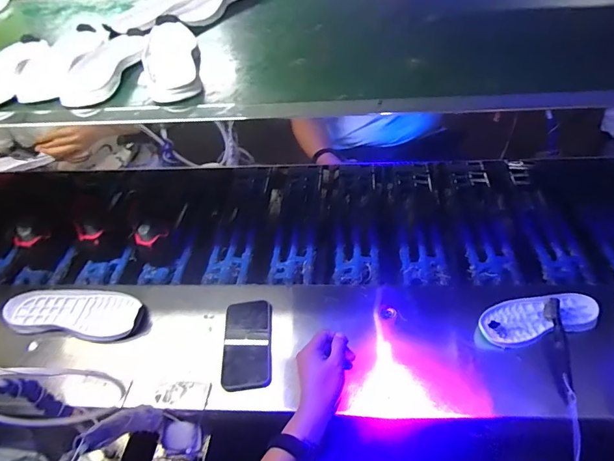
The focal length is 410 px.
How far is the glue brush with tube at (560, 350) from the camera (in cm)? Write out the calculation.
Endpoints: (548, 300), (568, 403)
True span: about 16.6 cm
Apparent span = sqrt((568 - 548)^2 + (403 - 300)^2) = 105 px
Distance = focal length * true span / apparent span = 410 * 16.6 / 105 = 64.8 cm
